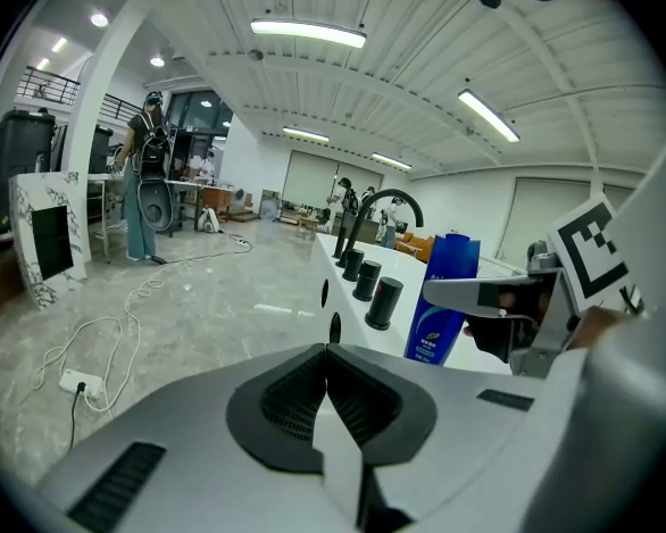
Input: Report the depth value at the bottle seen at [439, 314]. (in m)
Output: 0.16m
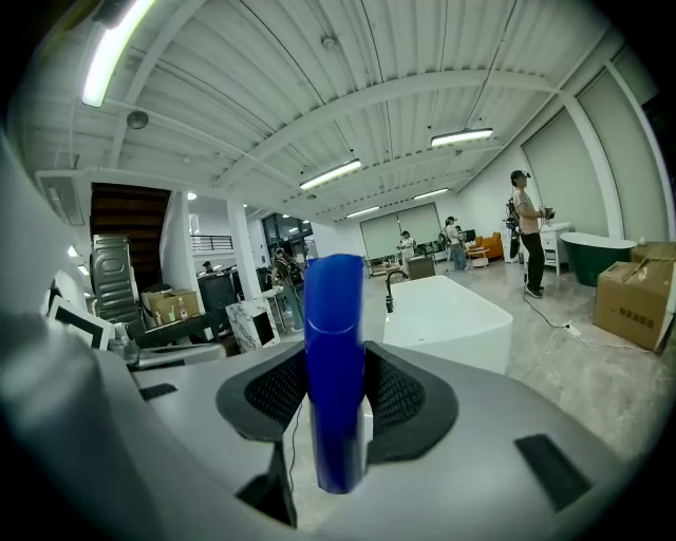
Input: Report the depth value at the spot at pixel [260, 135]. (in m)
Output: 1.67m
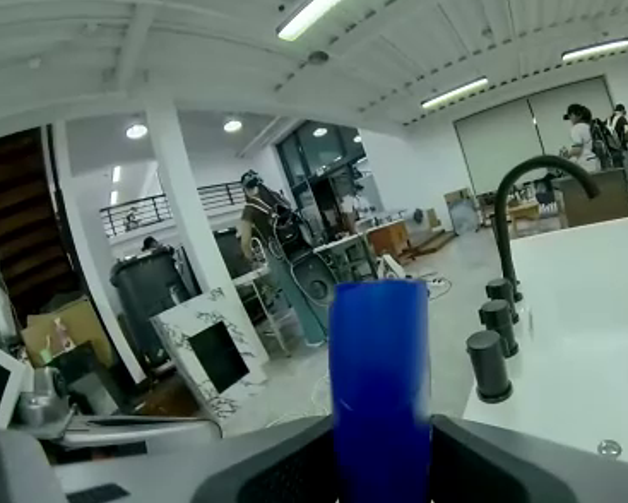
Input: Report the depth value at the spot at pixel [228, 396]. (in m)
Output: 1.66m
